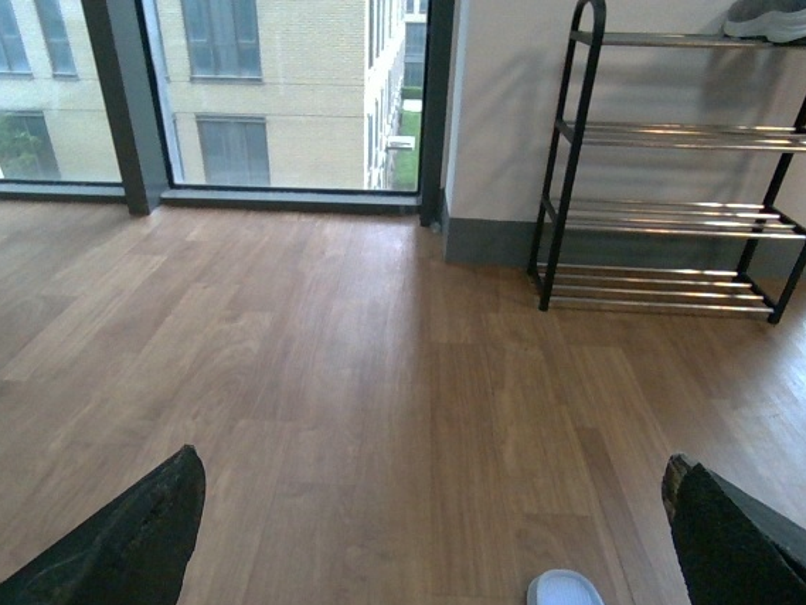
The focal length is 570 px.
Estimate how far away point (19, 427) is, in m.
0.851
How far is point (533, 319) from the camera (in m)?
1.149
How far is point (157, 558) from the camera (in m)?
0.082
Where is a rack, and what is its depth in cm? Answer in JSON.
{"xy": [733, 291], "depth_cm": 128.1}
